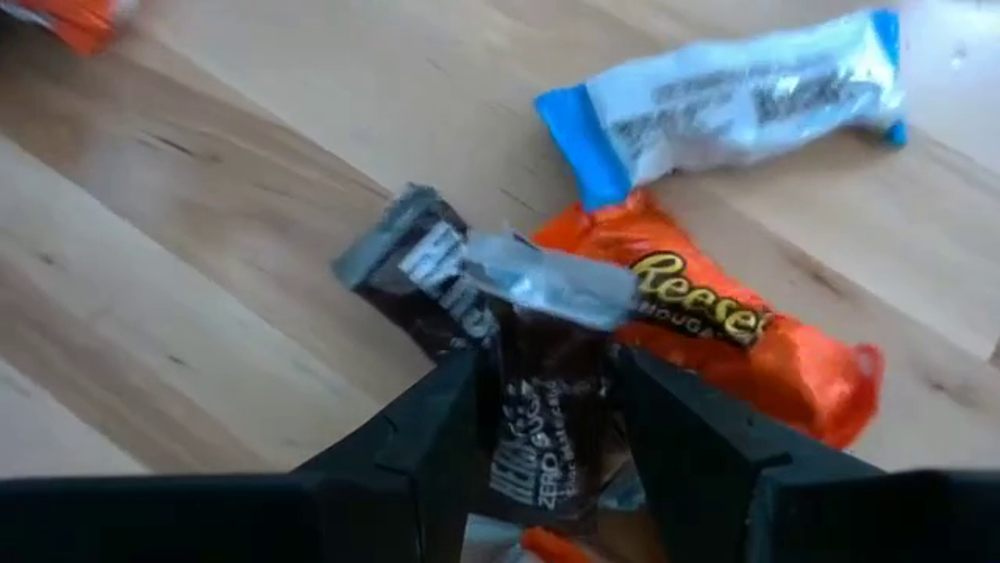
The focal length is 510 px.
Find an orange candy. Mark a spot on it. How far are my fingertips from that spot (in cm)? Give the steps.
Where the fingertips would meet: at (557, 368), depth ~ 10.9 cm
Orange candy: at (710, 327), depth ~ 10.0 cm
Forward = object depth - fingertip depth = 10.0 - 10.9 = -0.9 cm
Right of the fingertips ~ 2.9 cm
Down from the fingertips ~ -1.0 cm
Straight-line distance = sqrt(forward**2 + right**2 + down**2) = sqrt((-0.9)**2 + 2.9**2 + (-1.0)**2) = 3.2 cm
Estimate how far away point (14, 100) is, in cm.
13.6
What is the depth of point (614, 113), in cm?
12.0
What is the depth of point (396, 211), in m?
0.112
